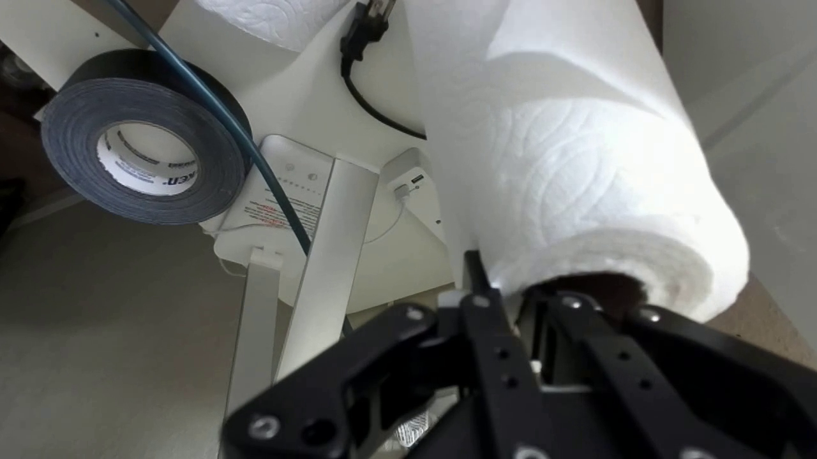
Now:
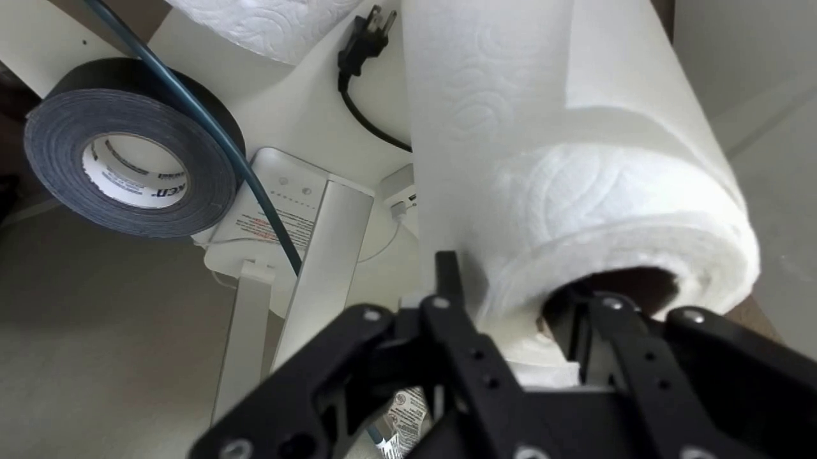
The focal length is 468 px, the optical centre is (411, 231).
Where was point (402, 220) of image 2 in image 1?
[406, 202]
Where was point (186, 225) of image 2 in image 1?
[196, 212]
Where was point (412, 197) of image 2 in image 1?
[415, 180]
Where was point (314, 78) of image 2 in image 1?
[318, 63]
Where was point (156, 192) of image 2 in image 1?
[167, 181]
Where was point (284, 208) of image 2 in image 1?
[291, 194]
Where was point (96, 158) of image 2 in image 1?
[109, 148]
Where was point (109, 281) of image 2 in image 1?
[117, 279]
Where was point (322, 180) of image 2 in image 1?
[328, 166]
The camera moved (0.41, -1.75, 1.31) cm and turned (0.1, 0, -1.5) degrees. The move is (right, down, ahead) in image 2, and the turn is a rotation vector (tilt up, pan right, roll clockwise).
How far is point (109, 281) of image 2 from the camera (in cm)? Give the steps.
Match in image 1: (117, 279)
Lens distortion: small
Without the rotation = (117, 279) rotated by (-0.1, 0, 1.5) degrees = (116, 272)
Disparity in y = 272 - 281 = -9 px, too small to triangulate
Estimated depth ≈ 91.3 cm
